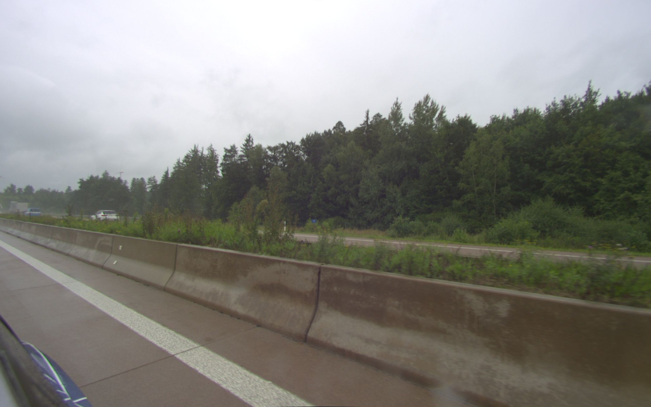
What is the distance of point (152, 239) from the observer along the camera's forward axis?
749cm

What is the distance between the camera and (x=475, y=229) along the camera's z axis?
38364 mm

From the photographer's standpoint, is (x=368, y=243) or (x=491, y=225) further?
(x=491, y=225)

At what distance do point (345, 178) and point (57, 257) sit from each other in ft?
156

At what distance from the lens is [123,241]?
7.92 metres

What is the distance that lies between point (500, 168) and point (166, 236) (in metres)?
37.5

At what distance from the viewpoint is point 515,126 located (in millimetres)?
48326

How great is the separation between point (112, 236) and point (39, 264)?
8.48 feet

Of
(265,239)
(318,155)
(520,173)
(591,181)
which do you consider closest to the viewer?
(265,239)

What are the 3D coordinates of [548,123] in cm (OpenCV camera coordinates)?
(2654, -887, 3937)

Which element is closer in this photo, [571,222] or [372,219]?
[571,222]

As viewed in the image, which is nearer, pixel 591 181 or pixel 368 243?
pixel 368 243

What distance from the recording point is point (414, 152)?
47798mm

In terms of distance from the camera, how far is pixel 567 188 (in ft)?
114

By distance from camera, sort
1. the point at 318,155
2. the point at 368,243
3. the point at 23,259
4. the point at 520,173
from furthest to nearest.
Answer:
the point at 318,155, the point at 520,173, the point at 23,259, the point at 368,243

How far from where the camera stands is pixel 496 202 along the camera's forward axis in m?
37.5

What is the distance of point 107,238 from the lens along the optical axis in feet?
28.4

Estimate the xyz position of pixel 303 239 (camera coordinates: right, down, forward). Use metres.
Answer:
(-0.34, 0.73, 6.84)

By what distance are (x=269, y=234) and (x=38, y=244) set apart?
12666mm

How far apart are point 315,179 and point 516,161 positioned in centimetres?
3461

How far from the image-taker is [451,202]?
42.9 m

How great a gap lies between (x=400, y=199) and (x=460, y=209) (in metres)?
7.65

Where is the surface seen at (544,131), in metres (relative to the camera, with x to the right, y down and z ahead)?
(25.64, -7.85, 38.71)
